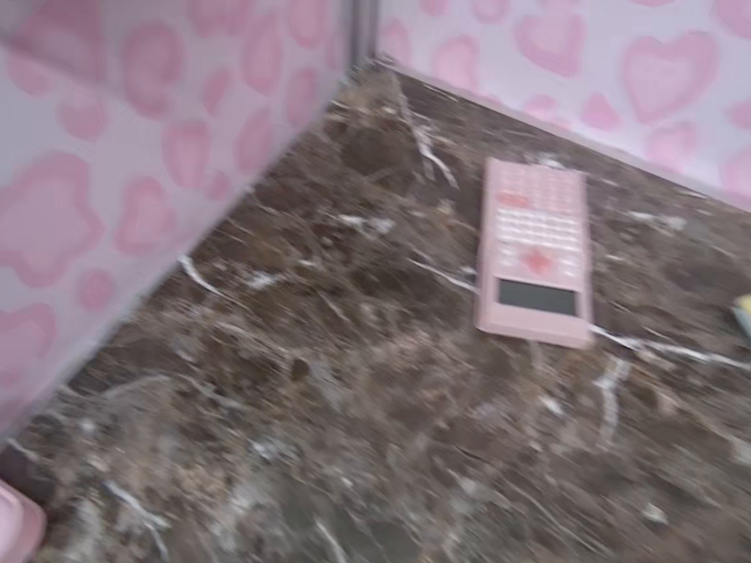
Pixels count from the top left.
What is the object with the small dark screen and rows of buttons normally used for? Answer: It is a calculator, normally used for working out sums and other maths.
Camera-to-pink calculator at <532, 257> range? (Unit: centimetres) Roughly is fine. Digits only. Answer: 35
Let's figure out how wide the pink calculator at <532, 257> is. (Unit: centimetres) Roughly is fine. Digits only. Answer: 9
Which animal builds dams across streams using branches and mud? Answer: The beaver
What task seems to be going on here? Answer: Possibly handling items on a countertop, but it's not clear.
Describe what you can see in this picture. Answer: A pink calculator lies on a brown marbled surface with white veins, beside walls covered in pink hearts, with parts of other objects at the left and right edges.
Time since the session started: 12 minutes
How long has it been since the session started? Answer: It has been 12 minutes since the session started.
